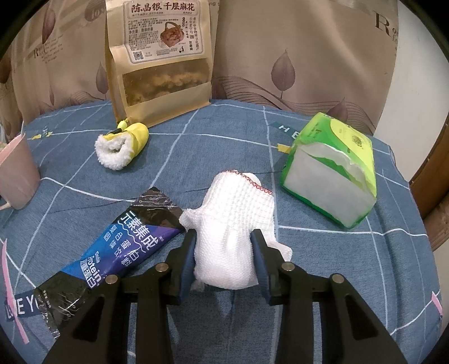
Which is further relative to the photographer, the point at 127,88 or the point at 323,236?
the point at 127,88

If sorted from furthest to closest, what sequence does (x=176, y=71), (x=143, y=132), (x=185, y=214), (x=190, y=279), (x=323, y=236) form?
(x=176, y=71) → (x=143, y=132) → (x=323, y=236) → (x=185, y=214) → (x=190, y=279)

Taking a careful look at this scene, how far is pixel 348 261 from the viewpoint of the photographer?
0.396ft

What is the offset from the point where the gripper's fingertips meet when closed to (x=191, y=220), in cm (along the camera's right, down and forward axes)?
(-2.2, -1.7, -2.1)

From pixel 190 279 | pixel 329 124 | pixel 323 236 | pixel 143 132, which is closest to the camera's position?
pixel 190 279

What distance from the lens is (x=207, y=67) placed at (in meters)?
0.25

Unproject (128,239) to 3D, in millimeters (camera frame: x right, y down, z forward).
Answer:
(-69, 36, 107)

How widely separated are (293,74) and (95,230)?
40.7 cm

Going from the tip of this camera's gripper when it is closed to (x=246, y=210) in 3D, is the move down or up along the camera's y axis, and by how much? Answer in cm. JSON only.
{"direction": "up", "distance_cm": 2.2}

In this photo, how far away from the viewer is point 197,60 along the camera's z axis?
227 millimetres

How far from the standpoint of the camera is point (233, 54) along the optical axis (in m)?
0.26

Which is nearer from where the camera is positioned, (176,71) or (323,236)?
(323,236)

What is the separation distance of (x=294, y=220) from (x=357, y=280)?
9.0 centimetres

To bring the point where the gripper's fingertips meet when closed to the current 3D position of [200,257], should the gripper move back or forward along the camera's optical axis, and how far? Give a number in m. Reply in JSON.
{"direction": "back", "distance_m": 0.038}

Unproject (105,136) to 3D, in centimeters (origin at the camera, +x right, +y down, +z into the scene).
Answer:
(-13.1, -6.0, 15.1)

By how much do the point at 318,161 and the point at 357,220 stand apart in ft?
0.24

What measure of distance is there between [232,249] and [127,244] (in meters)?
0.07

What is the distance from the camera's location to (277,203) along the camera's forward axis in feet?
0.53

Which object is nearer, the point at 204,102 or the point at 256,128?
the point at 256,128

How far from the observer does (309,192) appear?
0.493ft

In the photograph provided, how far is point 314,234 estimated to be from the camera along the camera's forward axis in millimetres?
140

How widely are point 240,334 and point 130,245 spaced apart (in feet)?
0.32

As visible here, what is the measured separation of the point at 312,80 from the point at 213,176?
1.001ft

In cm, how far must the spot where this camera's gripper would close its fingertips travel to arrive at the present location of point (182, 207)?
4.6

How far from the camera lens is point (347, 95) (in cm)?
26.4

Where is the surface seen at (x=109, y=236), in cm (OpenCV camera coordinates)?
(-8.8, 3.5, 10.8)

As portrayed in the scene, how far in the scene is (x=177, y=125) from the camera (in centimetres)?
24.5
